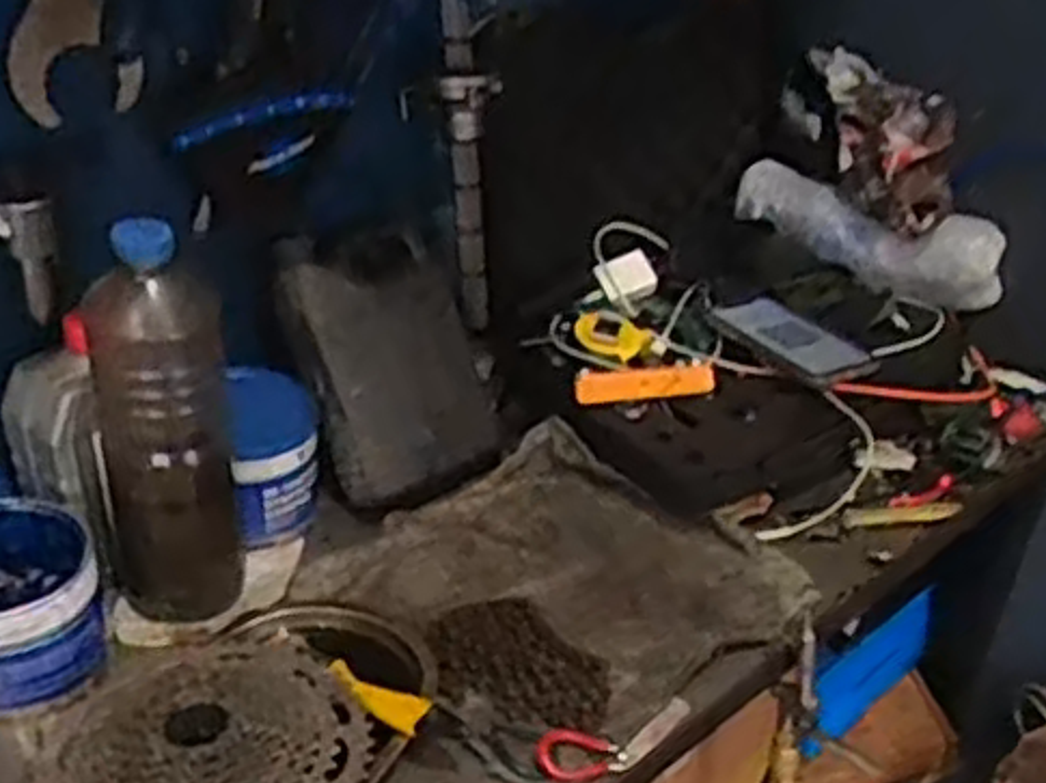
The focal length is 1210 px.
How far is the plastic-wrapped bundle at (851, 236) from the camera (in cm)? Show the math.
Edge pixels: (733, 203), (1001, 276)
Actual size ≈ 25.2 cm
Size in the image = √((1001 - 733)² + (276 - 203)²) = 278 px
Depth = focal length · actual size / size in the image = 1210 · 25.2 / 278 = 109.7 cm
